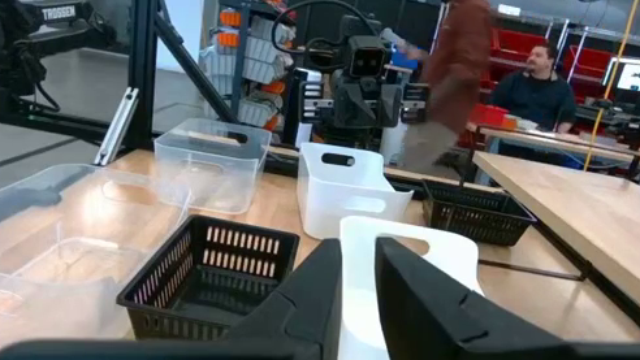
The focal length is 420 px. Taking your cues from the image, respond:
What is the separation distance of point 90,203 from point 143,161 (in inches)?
7.61

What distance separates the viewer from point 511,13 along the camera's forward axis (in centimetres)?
401.6

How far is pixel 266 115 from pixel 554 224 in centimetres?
273.3

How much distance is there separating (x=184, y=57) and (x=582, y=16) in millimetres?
4446

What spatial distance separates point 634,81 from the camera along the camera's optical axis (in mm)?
3400

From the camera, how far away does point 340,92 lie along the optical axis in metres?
0.557

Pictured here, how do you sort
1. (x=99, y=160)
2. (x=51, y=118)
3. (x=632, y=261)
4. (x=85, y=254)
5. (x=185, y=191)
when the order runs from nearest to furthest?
(x=632, y=261) < (x=85, y=254) < (x=185, y=191) < (x=99, y=160) < (x=51, y=118)

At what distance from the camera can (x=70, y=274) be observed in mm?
385

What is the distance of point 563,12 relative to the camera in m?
3.994

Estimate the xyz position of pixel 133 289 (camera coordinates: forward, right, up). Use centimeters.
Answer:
(30.4, -13.7, -8.0)

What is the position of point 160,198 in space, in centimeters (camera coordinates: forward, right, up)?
(56.8, -21.6, -2.5)

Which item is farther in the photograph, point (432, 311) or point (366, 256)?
point (366, 256)

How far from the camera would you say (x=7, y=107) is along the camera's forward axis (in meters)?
0.759

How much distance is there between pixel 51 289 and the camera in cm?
28.0

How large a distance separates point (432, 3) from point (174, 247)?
3.985m

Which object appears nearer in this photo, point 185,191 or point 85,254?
point 85,254

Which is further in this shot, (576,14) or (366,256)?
(576,14)

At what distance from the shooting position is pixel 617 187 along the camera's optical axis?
0.478 metres

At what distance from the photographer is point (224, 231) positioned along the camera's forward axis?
423mm

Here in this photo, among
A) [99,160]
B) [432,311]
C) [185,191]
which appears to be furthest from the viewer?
[99,160]

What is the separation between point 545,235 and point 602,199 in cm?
33.9

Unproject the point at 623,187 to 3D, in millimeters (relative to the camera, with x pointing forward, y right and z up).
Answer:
(485, 350, -9)

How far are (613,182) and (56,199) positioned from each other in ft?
2.228
